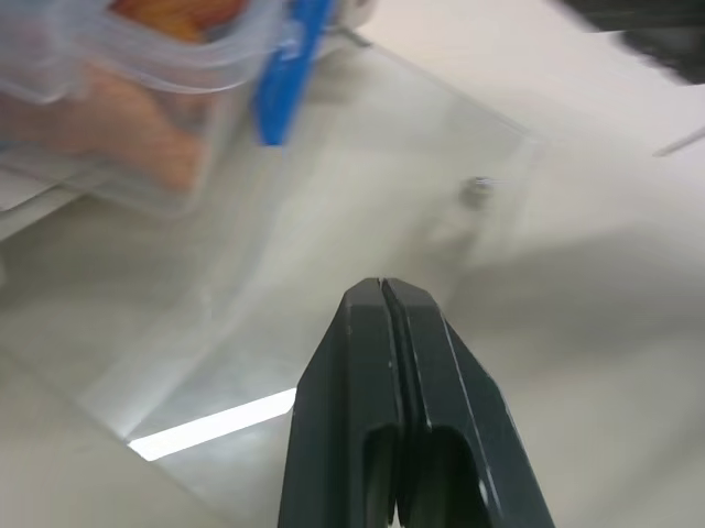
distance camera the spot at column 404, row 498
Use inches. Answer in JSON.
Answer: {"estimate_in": 2.5}
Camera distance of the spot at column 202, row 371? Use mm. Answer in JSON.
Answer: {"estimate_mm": 148}
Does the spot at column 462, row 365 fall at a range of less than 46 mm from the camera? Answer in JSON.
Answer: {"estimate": false}
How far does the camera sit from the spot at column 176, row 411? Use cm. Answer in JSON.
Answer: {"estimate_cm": 13.8}
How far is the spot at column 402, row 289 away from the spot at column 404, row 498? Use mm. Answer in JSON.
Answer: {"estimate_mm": 35}
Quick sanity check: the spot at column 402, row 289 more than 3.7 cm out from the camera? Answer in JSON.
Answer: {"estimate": true}
